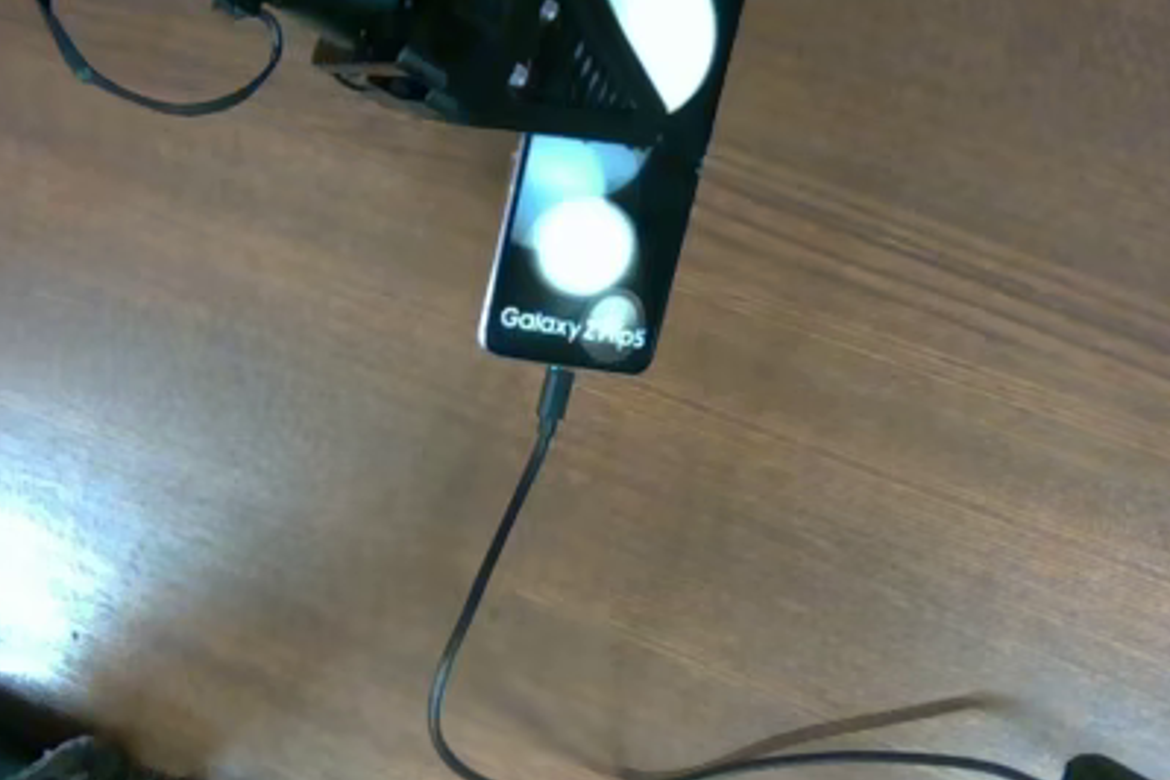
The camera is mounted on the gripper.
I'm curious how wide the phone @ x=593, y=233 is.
about 63 mm
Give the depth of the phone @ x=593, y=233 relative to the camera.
about 328 mm
